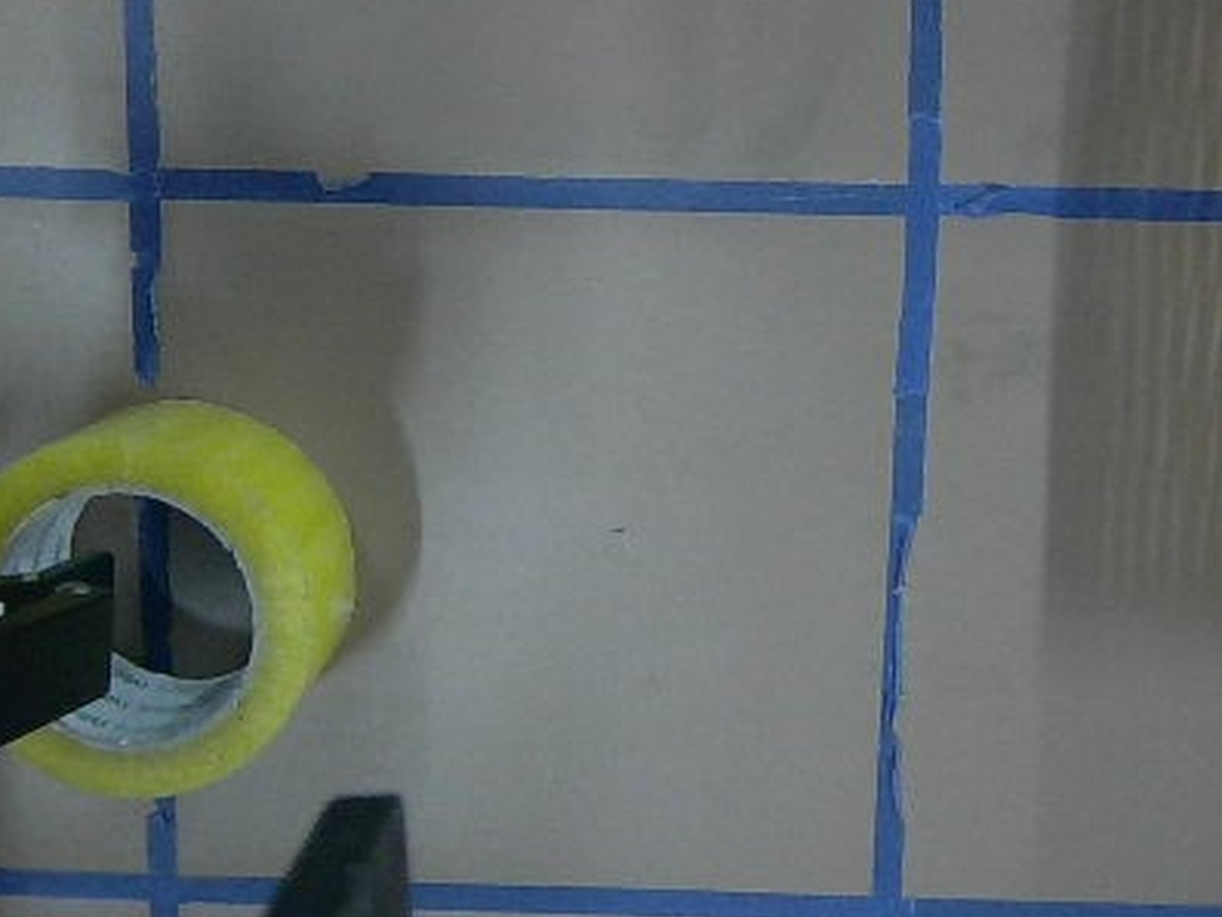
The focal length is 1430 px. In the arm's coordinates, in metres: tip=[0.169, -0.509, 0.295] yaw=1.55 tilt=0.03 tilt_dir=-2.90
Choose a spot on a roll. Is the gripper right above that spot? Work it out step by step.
Roll: at (161, 733)
Going straight down, the gripper lands at: (781, 421)
Offset right in the image ~ -0.188 m
Offset up in the image ~ -0.086 m
Image right, in the arm's axes = (cos(yaw), sin(yaw)) = (cos(1.55), sin(1.55)) = (0.021, 1.000)
Image up, in the arm's axes = (-sin(yaw), cos(yaw)) = (-1.000, 0.021)
Move = offset right * image right + offset up * image up = -0.188 * (0.021, 1.000) + (-0.086) * (-1.000, 0.021) = (0.082, -0.190) m
New position = tip + move = (0.169, -0.509) + (0.082, -0.190) = (0.251, -0.699) m
Distance to move = sqrt(0.082**2 + (-0.190)**2) = 0.207 m
Lined up (within 0.02 m)? 0.207 >= 0.02, so no
